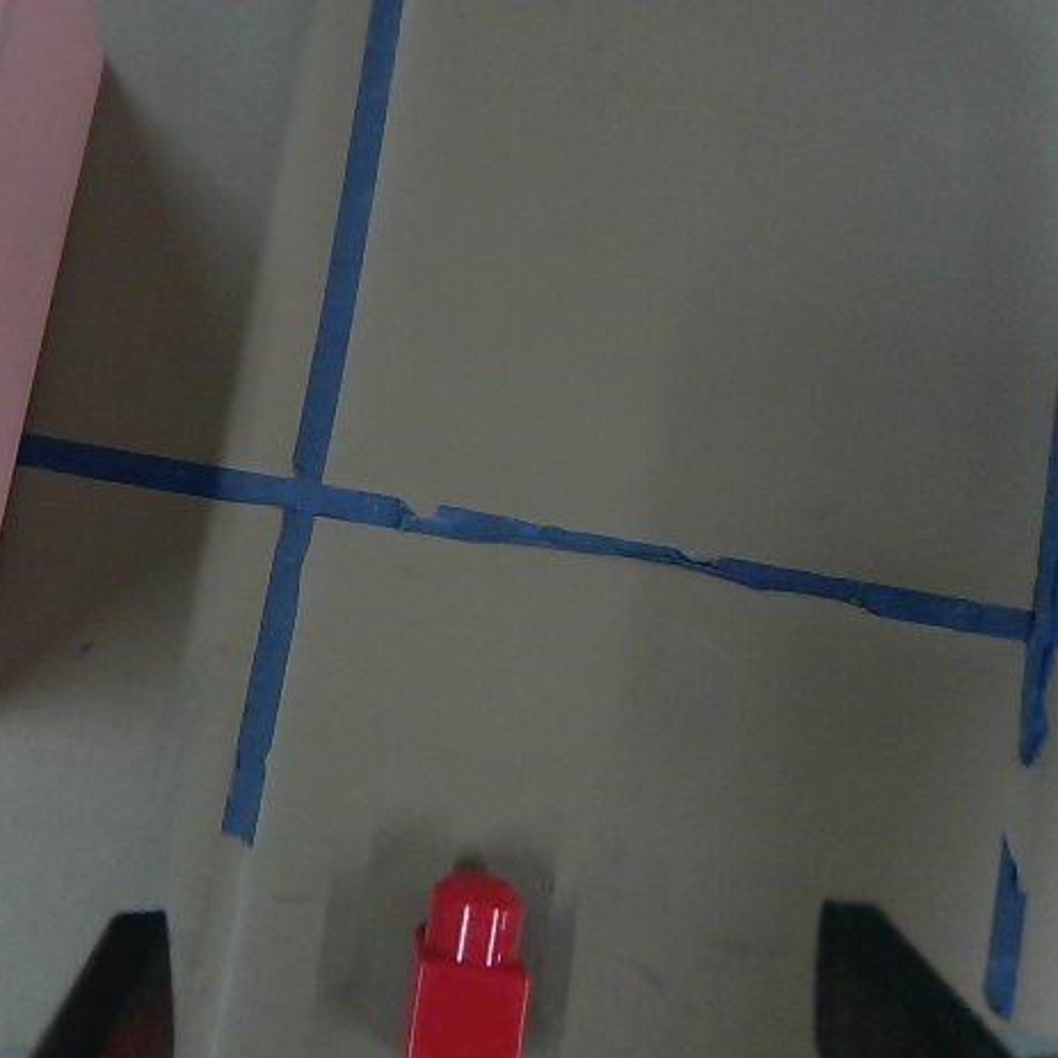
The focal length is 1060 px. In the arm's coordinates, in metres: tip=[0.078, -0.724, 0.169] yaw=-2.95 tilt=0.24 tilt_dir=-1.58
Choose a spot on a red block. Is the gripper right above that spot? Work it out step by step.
Red block: at (467, 1011)
Where the gripper would land: (425, 808)
Error right in the image ≈ 0.009 m
Error up in the image ≈ -0.051 m
Image right, in the arm's axes = (cos(yaw), sin(yaw)) = (cos(-2.95), sin(-2.95)) = (-0.982, -0.190)
Image up, in the arm's axes = (-sin(yaw), cos(yaw)) = (0.190, -0.982)
Move = error right × image right + error up × image up = 0.009 × (-0.982, -0.190) + (-0.051) × (0.190, -0.982) = (-0.019, 0.048) m
Target = tip + move = (0.078, -0.724) + (-0.019, 0.048) = (0.059, -0.676) m
Length of the move = √((-0.019)² + 0.048²) = 0.052 m
Lined up (within 0.02 m)? 0.052 ≥ 0.02, so no
